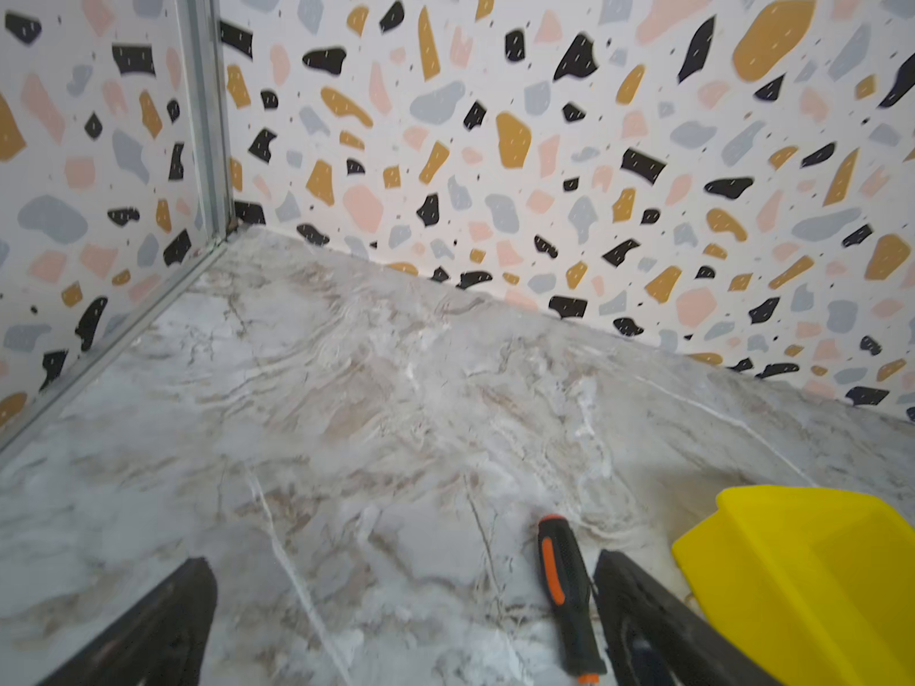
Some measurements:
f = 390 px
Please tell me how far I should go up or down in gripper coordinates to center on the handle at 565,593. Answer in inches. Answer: 6.6 down
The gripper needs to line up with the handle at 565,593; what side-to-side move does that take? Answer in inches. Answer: 4.4 right
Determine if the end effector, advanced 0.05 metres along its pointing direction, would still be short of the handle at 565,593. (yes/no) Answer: yes
